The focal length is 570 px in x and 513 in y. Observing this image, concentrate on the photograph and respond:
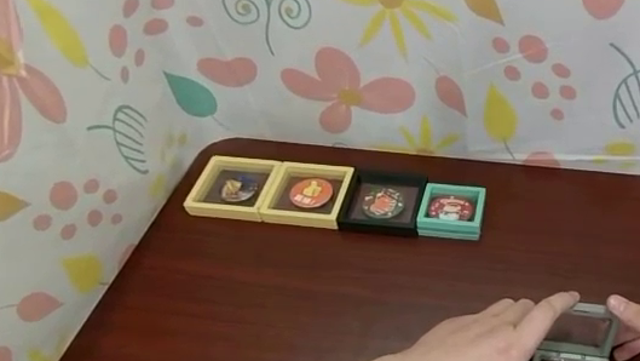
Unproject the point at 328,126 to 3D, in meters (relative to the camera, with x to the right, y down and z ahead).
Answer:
(0.012, -0.074, 0.744)

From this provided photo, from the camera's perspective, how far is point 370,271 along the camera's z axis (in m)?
0.62

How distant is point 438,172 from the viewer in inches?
27.92

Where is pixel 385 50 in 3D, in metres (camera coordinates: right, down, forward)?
(0.067, -0.148, 0.609)

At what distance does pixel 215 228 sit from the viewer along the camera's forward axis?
70.6 cm

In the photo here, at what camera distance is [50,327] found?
1.913ft

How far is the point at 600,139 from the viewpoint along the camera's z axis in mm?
607

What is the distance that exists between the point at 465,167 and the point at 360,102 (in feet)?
0.51

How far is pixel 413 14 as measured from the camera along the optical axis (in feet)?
1.83

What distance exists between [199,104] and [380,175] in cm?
23.9

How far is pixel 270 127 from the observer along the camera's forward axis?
790 millimetres

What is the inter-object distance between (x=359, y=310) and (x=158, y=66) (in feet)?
1.23

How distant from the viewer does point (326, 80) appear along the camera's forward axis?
26.66 inches

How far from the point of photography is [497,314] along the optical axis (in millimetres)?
469

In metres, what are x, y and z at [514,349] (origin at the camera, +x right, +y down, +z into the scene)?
(0.149, 0.147, 0.419)
